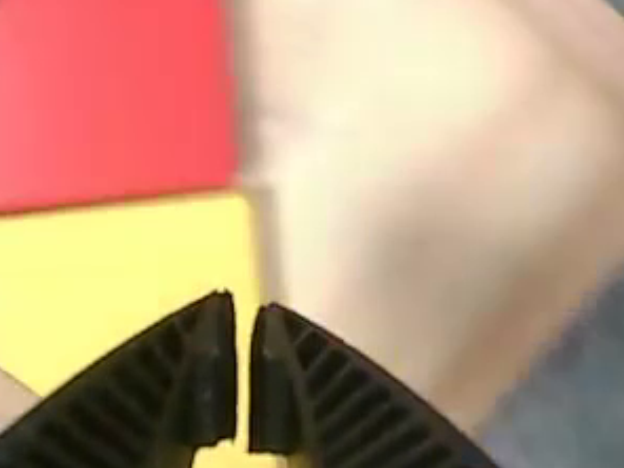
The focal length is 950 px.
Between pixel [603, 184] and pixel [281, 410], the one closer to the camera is pixel [281, 410].
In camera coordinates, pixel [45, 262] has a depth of 160 mm.
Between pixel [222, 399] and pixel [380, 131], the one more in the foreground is pixel [222, 399].
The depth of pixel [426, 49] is 164 mm.
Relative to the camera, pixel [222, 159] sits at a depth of 158 mm.
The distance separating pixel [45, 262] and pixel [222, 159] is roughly 34 mm.
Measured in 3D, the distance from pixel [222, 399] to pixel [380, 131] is 67 mm.
